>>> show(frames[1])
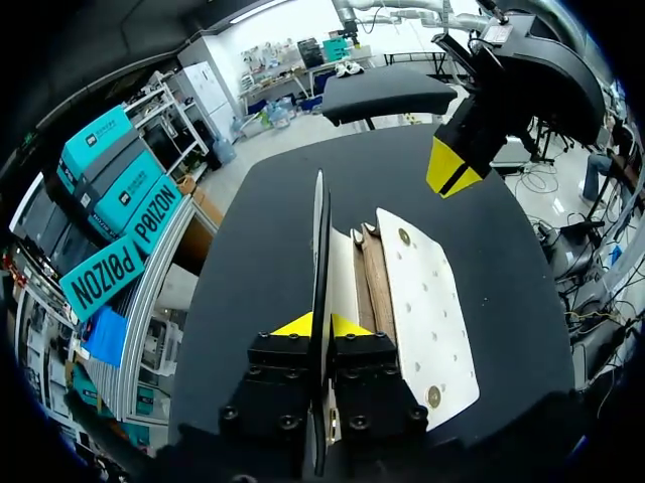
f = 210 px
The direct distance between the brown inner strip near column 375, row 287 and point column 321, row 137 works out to 280.4 cm.
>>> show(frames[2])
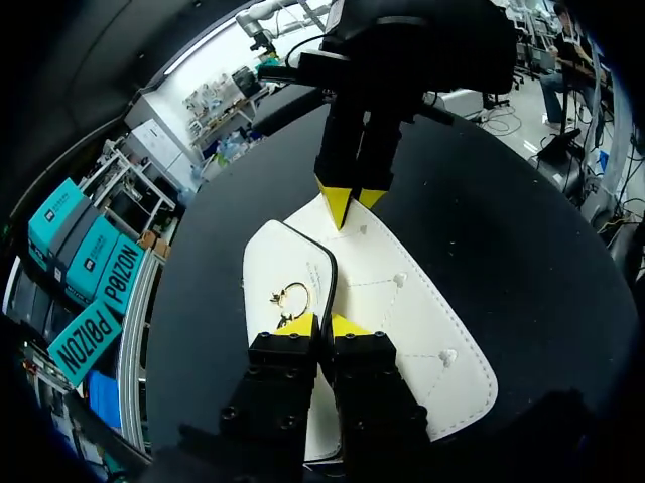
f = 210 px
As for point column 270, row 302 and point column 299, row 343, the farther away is point column 270, row 302.
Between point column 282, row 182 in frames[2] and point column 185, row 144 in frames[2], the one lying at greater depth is point column 185, row 144 in frames[2].
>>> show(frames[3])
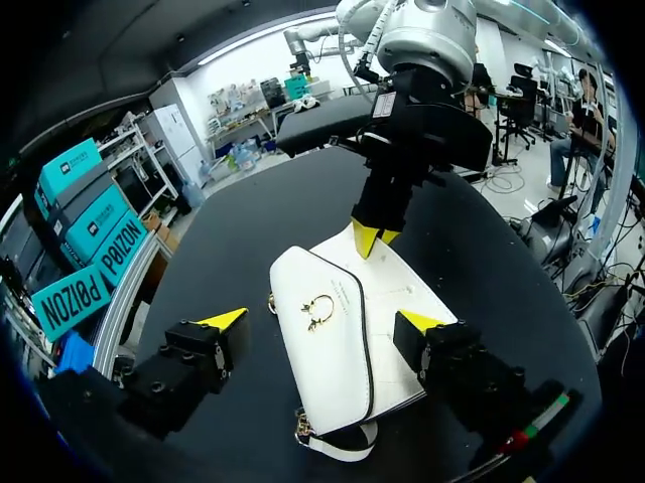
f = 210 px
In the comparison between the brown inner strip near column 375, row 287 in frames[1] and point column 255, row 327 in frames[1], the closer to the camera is the brown inner strip near column 375, row 287 in frames[1].
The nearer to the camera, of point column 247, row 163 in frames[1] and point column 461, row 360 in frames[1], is point column 461, row 360 in frames[1].
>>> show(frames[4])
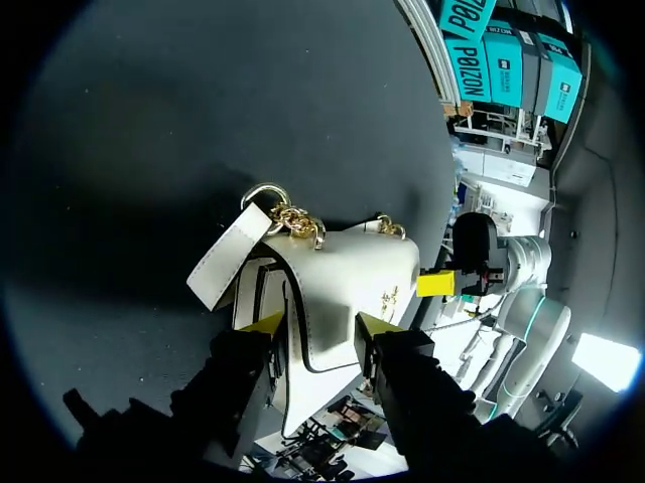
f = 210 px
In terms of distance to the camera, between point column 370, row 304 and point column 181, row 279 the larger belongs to point column 370, row 304.
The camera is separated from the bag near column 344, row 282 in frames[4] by 11.5 cm.
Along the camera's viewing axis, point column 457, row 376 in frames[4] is 149.7 cm out.
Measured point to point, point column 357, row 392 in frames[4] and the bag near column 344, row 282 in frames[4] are 211.3 cm apart.
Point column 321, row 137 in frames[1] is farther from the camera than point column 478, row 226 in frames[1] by 229.9 cm.
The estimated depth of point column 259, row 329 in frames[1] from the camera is 30.9 cm.
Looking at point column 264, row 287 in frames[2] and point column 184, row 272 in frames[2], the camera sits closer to point column 264, row 287 in frames[2].
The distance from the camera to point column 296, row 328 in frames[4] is 9.7 cm.
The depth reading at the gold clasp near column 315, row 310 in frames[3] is 17.8 cm.
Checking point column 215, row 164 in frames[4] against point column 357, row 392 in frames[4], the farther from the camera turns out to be point column 357, row 392 in frames[4].
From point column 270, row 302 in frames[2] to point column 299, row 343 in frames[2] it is 7.2 cm.
